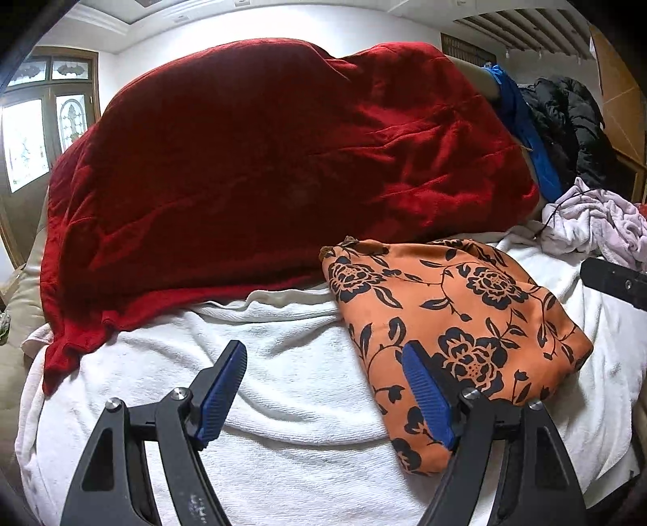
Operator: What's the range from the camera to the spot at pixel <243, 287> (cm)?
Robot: Looks like 37.7 cm.
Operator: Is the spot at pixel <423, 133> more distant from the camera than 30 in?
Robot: No
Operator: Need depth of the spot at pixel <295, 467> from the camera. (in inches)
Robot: About 7.2 in.
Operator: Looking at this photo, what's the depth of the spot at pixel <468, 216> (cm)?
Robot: It's about 43.3 cm away.
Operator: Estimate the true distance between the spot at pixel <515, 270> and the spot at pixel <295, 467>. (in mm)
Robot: Around 374 mm, point to point.
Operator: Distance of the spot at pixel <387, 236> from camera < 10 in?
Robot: No
